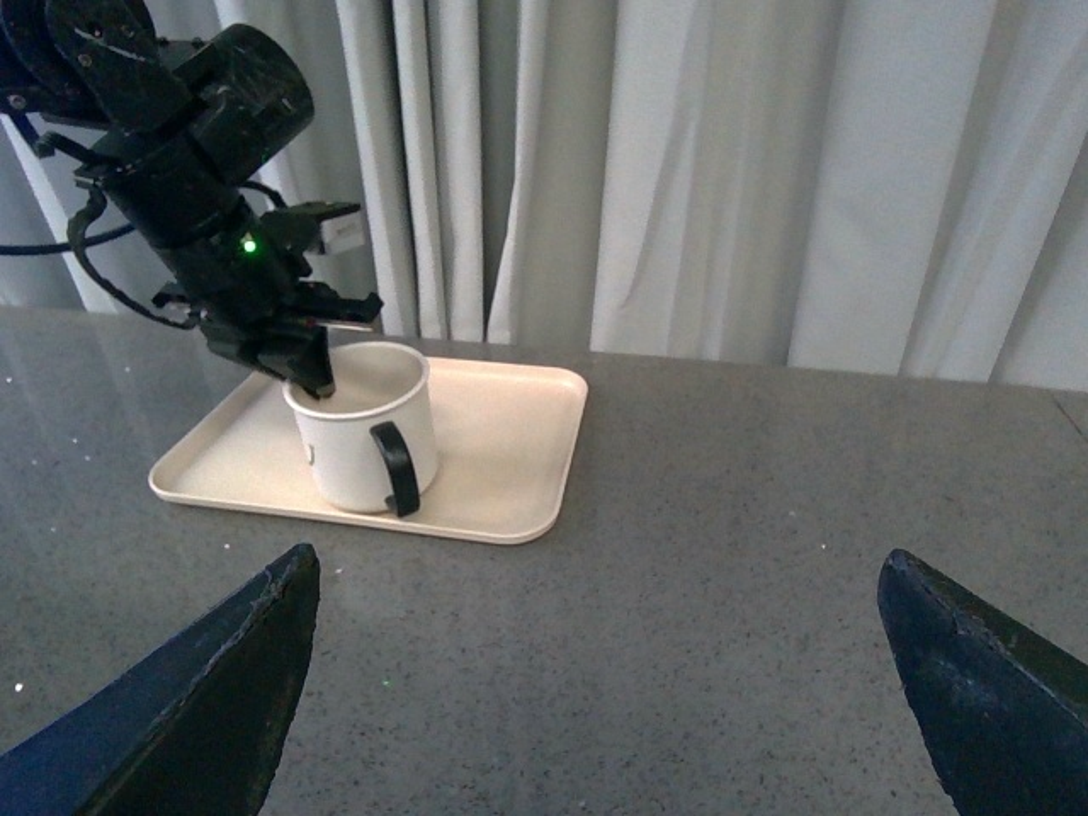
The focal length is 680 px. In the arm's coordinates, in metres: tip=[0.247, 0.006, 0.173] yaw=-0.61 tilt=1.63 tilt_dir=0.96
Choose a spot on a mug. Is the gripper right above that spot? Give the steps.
Mug: at (361, 430)
Spot straight below the gripper: below the image
Offset right in the image ≈ -0.126 m
Offset up in the image ≈ 0.292 m
Image right, in the arm's axes = (cos(yaw), sin(yaw)) = (cos(-0.61), sin(-0.61)) = (0.820, -0.573)
Image up, in the arm's axes = (-sin(yaw), cos(yaw)) = (0.573, 0.820)
Move = offset right × image right + offset up × image up = -0.126 × (0.820, -0.573) + 0.292 × (0.573, 0.820) = (0.064, 0.312) m
Goal = tip + move = (0.247, 0.006) + (0.064, 0.312) = (0.311, 0.318) m
Distance to move = √(0.064² + 0.312²) = 0.318 m
Lined up (within 0.02 m)? 0.318 ≥ 0.02, so no
